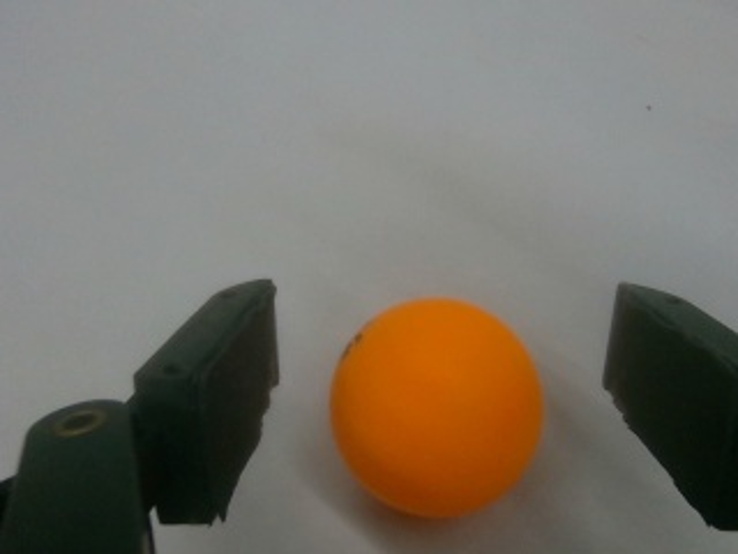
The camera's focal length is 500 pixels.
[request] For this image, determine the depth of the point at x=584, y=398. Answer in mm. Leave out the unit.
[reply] 120
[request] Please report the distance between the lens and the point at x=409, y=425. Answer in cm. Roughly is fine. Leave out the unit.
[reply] 8
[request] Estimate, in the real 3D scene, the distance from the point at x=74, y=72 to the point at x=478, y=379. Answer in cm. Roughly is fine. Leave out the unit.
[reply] 18
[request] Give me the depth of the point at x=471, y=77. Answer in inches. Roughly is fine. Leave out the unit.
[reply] 7
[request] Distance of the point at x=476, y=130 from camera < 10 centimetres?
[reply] Nope.
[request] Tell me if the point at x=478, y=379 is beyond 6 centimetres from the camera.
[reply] Yep.
